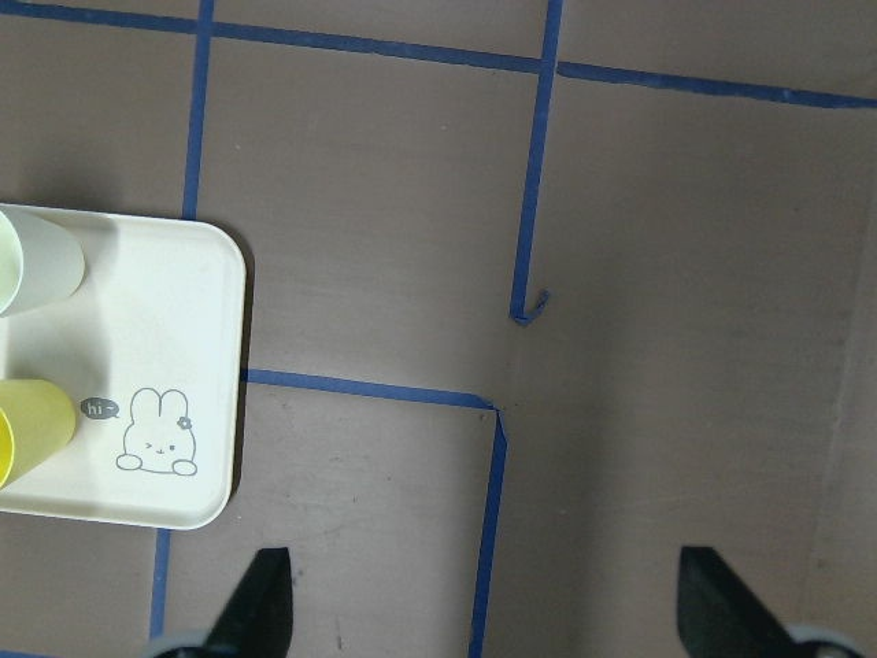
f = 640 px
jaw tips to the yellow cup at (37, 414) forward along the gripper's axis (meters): 0.253
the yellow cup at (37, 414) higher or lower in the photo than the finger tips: higher
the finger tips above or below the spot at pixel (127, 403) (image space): below
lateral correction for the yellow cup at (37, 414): left
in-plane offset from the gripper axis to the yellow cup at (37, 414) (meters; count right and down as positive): [-0.280, 0.026]
